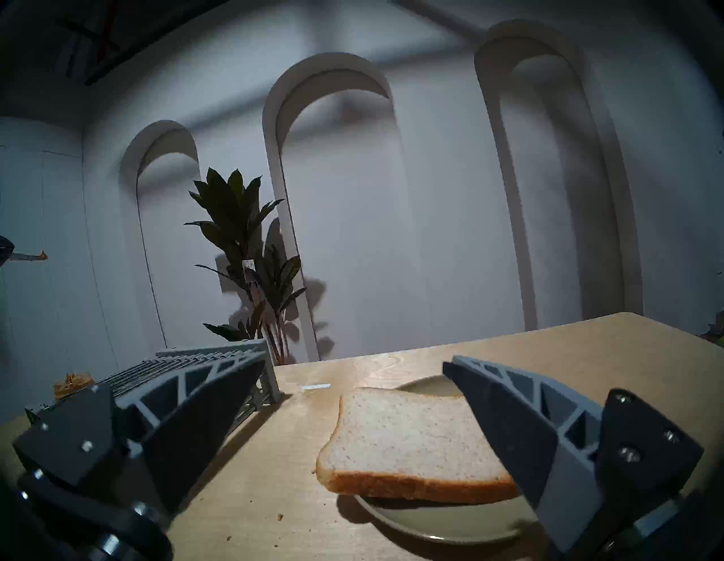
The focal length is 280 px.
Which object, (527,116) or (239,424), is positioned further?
(527,116)

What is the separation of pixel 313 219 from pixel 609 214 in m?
1.920

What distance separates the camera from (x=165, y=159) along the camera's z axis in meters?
1.930

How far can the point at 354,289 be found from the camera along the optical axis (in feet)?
5.937

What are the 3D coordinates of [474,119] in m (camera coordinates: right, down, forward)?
(0.640, -0.893, 1.415)

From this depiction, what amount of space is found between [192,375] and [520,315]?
1.707 metres

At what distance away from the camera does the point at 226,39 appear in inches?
62.22

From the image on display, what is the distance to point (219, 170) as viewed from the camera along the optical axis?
1.671 metres

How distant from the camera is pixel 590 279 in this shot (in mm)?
1567

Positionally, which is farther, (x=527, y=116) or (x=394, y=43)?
(x=527, y=116)

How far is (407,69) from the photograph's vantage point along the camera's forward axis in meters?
1.441

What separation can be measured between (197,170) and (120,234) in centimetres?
77.8

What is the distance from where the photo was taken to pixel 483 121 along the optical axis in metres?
1.408

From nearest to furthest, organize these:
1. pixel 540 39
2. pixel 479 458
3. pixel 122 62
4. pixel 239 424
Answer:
pixel 479 458 → pixel 239 424 → pixel 540 39 → pixel 122 62

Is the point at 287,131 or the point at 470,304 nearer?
the point at 470,304

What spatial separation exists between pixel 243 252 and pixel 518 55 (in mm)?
2145

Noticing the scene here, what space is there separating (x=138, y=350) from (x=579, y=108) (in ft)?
11.823

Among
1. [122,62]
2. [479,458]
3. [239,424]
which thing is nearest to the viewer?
[479,458]

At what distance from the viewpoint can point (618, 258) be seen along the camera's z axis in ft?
4.976

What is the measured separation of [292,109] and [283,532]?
211.1 centimetres

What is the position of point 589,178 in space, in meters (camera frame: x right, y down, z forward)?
(1.452, -0.651, 1.505)

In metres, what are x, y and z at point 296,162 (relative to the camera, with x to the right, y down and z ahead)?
(-0.412, -0.794, 1.785)

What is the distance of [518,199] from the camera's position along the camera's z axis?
62.92 inches
